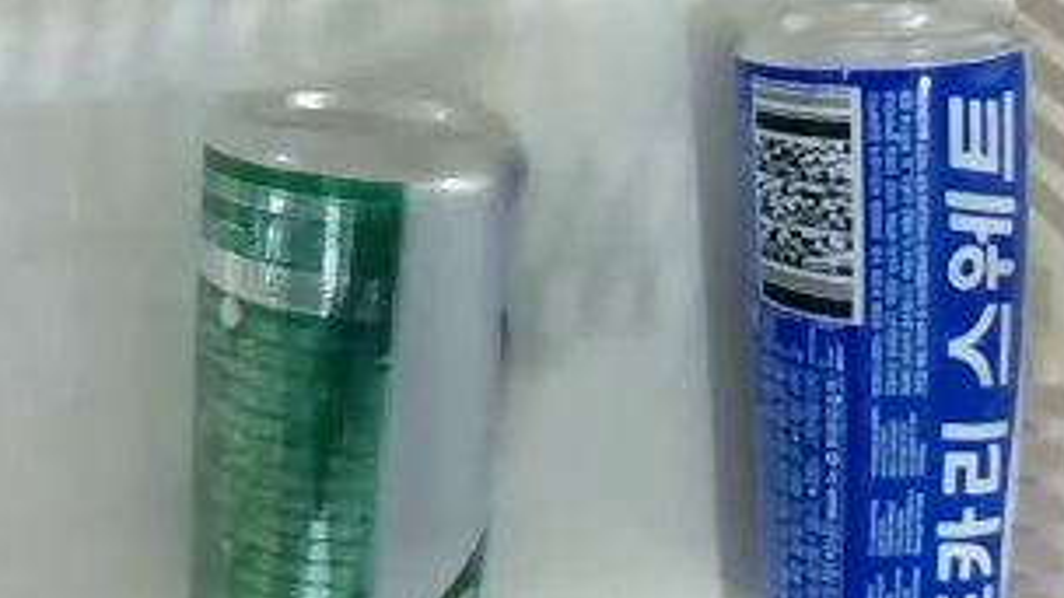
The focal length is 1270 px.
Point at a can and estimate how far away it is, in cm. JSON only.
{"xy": [355, 215], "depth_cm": 19.2}
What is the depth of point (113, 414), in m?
0.232
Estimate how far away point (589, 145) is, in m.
0.232
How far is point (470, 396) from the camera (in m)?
0.211
